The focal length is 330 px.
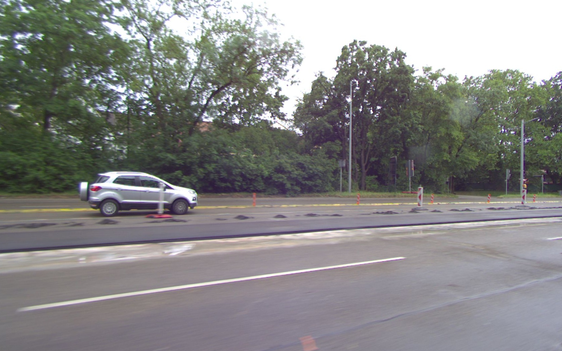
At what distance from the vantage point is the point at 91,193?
1203cm

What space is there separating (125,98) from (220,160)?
38.3 ft

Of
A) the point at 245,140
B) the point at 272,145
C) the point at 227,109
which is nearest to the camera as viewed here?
the point at 245,140

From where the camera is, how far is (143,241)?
316 inches

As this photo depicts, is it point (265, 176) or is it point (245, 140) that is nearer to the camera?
point (265, 176)

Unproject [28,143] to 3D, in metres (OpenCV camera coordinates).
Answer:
(-14.94, -1.84, 20.15)

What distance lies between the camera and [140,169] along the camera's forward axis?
84.7 ft

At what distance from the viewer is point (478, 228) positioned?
10424mm

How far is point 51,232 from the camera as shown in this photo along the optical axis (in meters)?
8.43

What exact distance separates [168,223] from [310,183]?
63.5 ft

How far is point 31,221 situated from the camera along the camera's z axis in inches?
396

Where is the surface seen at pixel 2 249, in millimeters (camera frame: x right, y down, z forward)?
(-5591, 1434, 6794)

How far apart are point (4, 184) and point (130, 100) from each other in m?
11.9

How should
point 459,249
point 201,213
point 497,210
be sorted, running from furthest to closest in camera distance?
point 497,210 > point 201,213 > point 459,249

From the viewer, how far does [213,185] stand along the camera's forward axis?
25.5 metres

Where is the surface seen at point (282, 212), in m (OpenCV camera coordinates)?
(0.09, 1.54, 14.38)

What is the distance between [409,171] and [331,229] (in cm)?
2621

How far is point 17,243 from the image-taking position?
724cm

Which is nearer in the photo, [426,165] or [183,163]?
[183,163]

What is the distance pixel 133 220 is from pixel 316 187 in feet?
70.8

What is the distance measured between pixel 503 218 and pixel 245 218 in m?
11.5

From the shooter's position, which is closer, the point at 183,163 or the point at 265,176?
the point at 183,163

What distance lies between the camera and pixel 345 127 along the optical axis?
3180 centimetres
